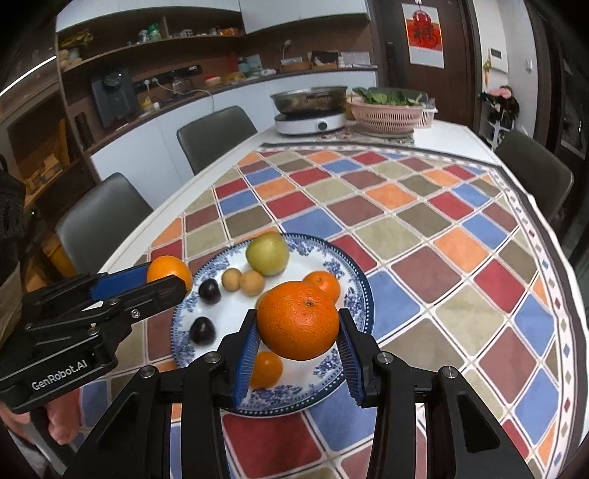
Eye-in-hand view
The real width of the tangerine at <297, 316> is roughly 4.0 cm.
The distance from the camera to the blue-patterned white plate at <305, 383> is 16.7 cm.
